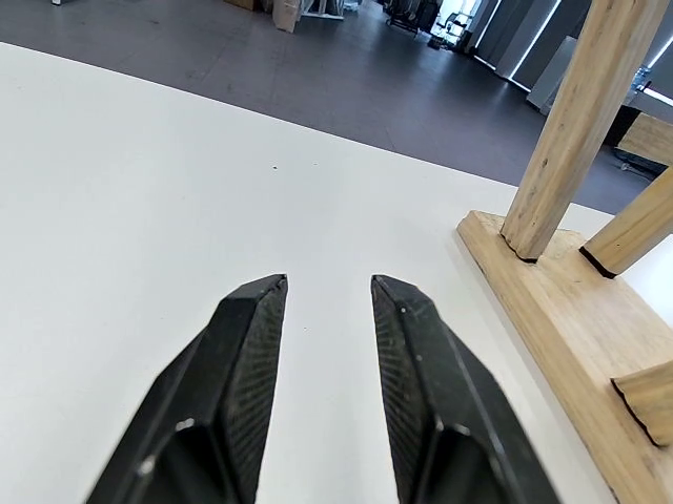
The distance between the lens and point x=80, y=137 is 0.240m.
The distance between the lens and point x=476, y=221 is 0.290m.
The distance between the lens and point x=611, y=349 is 0.213m.
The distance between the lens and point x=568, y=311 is 0.230m.
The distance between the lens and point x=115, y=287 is 0.167m.
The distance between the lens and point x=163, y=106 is 0.307m.
